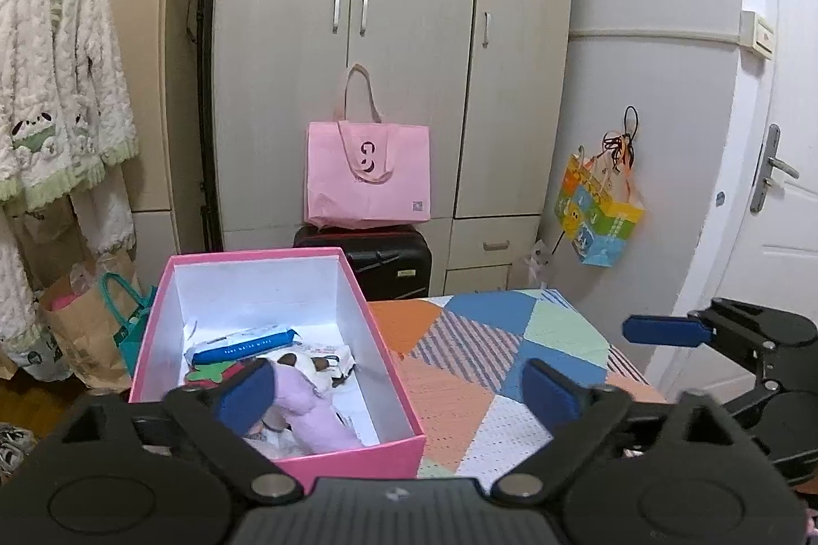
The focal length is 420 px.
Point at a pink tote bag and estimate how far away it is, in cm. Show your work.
Pixel: (365, 173)
Opposite edges: (307, 146), (428, 146)
Size in pixels = 428 - 307 = 121 px
Physical size ~ 31.0 cm
Depth = focal length * physical size / size in pixels = 420 * 31.0 / 121 = 107.6 cm
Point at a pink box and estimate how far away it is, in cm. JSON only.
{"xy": [306, 290], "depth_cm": 49.7}
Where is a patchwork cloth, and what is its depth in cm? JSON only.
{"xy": [462, 351], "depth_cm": 50.9}
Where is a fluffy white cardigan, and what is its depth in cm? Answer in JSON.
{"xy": [46, 127], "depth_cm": 61.2}
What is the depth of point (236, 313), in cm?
48.5
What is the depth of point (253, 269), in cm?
46.6
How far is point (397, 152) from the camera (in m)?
1.049
